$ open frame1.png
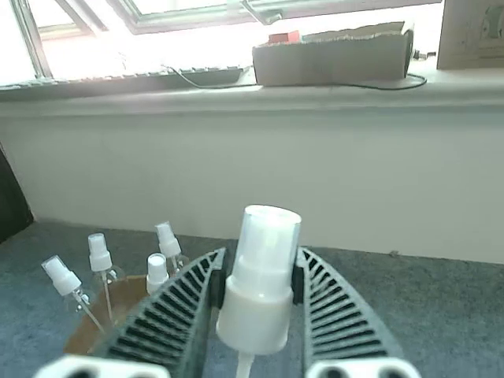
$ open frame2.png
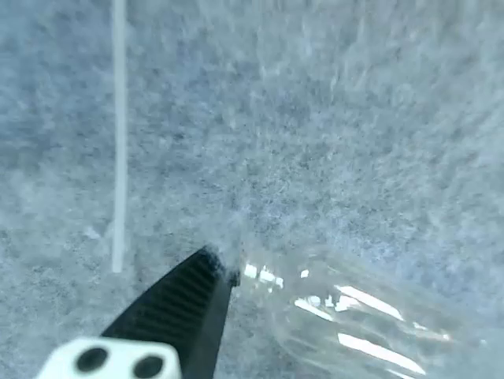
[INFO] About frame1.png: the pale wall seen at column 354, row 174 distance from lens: 49.3 centimetres.
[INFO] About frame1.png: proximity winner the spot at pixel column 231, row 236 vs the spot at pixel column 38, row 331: The spot at pixel column 38, row 331.
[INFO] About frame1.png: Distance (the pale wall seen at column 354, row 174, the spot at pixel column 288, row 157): 9.7 centimetres.
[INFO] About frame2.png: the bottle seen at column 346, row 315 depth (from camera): 14.9 centimetres.
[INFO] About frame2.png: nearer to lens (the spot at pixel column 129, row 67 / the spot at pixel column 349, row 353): The spot at pixel column 129, row 67.
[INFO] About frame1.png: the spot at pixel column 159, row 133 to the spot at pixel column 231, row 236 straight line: 21.1 centimetres.
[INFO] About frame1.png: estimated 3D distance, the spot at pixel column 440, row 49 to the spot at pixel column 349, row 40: 12.0 centimetres.
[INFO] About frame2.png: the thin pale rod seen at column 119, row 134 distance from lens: 13.1 centimetres.
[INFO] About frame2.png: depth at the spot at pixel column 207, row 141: 13.1 centimetres.
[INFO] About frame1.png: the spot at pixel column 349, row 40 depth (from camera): 38.0 centimetres.
